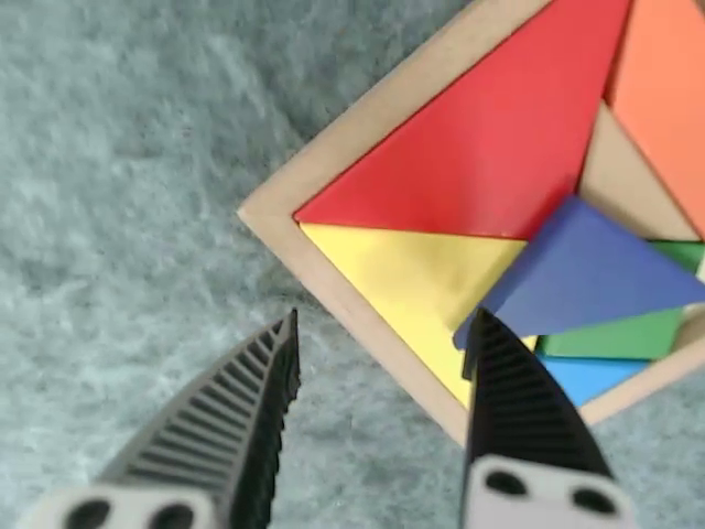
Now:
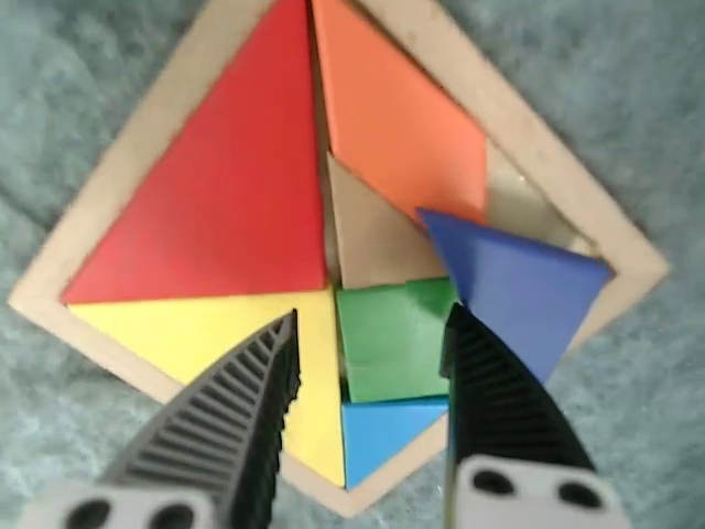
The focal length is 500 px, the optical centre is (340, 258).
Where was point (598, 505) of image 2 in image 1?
on the gripper
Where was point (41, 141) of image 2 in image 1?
[326, 46]
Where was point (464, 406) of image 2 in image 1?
on the gripper
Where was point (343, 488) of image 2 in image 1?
hidden
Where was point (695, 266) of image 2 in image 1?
out of view
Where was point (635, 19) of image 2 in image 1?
out of view
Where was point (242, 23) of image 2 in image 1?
out of view
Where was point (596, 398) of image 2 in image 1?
out of view
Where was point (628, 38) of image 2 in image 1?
out of view
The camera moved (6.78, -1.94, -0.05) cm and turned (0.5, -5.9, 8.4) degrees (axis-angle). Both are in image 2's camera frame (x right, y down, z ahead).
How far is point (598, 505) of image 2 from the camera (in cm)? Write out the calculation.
Match in image 1: it moves with the camera, so can't triangulate
Estimated depth ≈ 6.9 cm
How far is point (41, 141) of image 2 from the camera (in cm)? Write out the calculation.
Match in image 1: (326, 46)
Lens distortion: small
Corrected for the turn = (326, 46) rotated by (-0.5, 5.9, -8.4) degrees = (347, 52)
Shift in x = 347 - 41 = 306 px
Pixels from centre = 347 - 340 = 7 px
Depth = (focal length * move right - pixels from centre * move ahead) / shift = (500 * 6.78 - 7 * (-0.05)) / 306 = (3390 - (-0.35)) / 306 = 3390.35 / 306 = 11.1 cm
